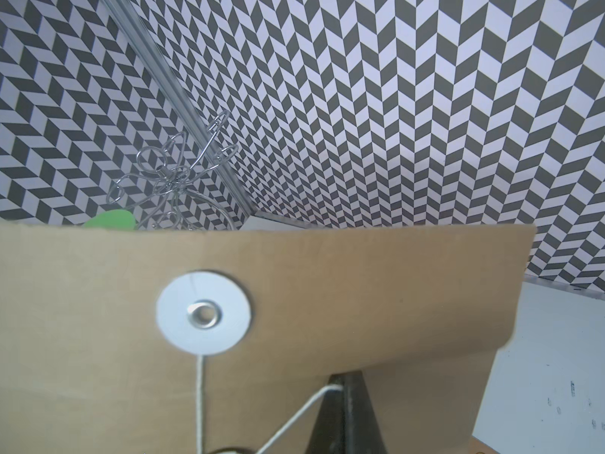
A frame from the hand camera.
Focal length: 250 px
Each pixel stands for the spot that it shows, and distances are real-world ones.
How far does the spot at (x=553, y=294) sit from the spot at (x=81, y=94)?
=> ~36.5 in
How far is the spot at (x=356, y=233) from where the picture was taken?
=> ~3.1 in
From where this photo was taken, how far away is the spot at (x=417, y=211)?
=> ~19.3 in
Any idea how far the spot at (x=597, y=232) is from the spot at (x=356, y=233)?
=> ~19.3 in
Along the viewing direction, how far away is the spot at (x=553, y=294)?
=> ~16.7 in
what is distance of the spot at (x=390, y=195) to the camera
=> ~19.6 in
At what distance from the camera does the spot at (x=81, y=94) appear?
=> ~19.9 in
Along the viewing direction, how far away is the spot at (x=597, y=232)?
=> ~13.1 in
